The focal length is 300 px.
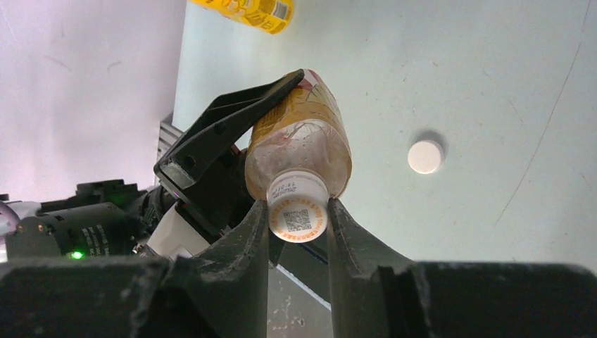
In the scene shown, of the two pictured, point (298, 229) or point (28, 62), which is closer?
point (298, 229)

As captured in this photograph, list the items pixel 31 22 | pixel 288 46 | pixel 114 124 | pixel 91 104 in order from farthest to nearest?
1. pixel 114 124
2. pixel 91 104
3. pixel 31 22
4. pixel 288 46

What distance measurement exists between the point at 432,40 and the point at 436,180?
0.160 metres

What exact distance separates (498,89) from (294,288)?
408 mm

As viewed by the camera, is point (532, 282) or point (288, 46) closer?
point (532, 282)

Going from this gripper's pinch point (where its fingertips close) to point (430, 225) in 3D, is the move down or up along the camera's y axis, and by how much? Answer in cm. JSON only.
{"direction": "down", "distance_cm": 5.0}

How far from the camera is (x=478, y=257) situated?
1.098ft

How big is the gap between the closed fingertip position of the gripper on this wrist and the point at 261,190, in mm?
37

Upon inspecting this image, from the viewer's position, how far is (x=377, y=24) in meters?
0.379

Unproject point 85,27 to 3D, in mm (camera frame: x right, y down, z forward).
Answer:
(-407, -269, 566)

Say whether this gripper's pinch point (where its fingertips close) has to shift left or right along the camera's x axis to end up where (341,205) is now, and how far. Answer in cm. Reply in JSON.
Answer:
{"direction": "right", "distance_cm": 1.8}

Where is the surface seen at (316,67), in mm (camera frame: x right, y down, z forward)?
(23, -149, 444)

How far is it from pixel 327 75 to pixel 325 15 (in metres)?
0.084

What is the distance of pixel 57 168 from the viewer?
2.043ft

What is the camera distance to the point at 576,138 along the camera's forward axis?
0.273 m

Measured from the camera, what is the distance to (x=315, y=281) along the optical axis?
0.481 m

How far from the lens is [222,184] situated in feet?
0.717

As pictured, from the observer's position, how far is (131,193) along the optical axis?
291mm

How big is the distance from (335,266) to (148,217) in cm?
19.3

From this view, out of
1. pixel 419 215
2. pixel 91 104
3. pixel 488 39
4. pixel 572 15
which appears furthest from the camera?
pixel 91 104

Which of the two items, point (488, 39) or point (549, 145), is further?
point (488, 39)

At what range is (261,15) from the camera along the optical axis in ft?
1.378

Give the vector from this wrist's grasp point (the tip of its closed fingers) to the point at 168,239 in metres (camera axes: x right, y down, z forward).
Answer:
(-0.079, 0.024, 0.033)

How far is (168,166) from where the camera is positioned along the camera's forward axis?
0.178m

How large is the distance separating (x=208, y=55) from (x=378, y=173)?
42.1cm

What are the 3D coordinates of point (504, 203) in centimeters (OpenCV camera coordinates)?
(21.2, 3.5, 31.4)

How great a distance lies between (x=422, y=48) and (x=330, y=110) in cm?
21.5
